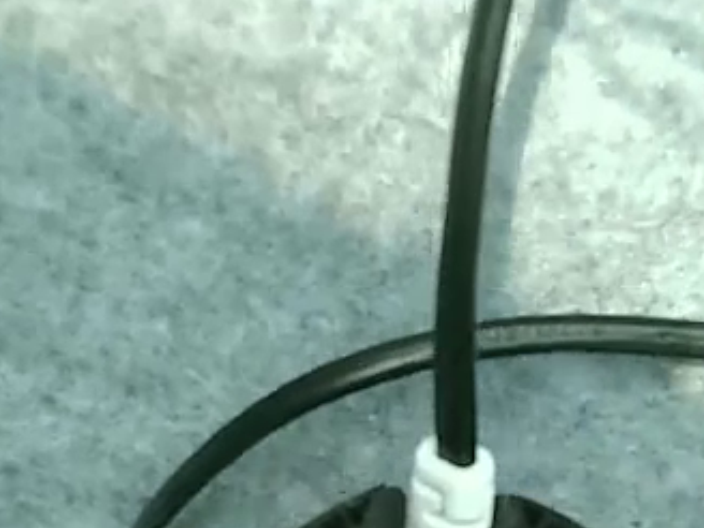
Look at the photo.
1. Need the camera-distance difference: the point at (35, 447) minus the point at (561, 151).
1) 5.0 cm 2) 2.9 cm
2)
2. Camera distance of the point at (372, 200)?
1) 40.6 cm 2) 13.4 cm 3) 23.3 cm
2)
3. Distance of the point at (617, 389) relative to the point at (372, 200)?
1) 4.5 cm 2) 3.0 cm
1)
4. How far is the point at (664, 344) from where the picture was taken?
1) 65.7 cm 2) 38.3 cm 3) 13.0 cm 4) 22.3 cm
3)
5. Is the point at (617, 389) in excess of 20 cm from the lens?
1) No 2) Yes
1)
